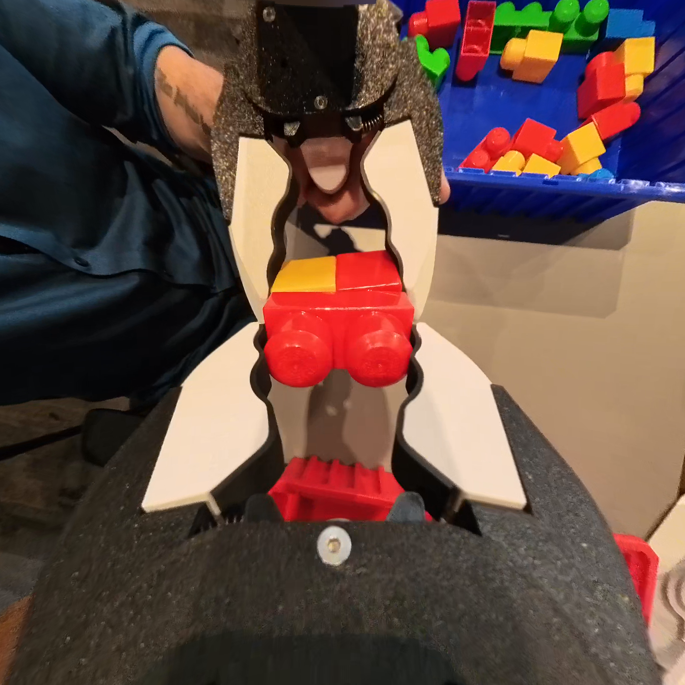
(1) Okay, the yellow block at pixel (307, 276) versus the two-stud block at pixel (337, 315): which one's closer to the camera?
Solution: That's the two-stud block.
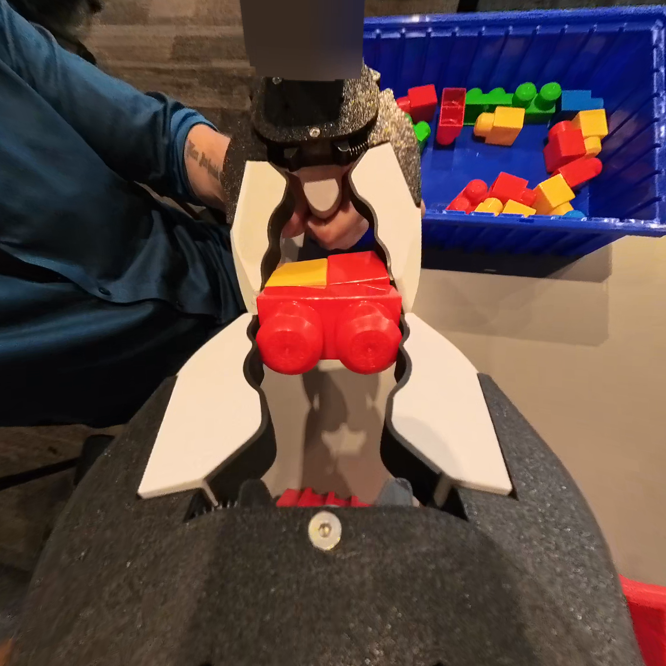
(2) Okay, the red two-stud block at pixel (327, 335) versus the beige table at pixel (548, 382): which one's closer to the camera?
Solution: That's the red two-stud block.
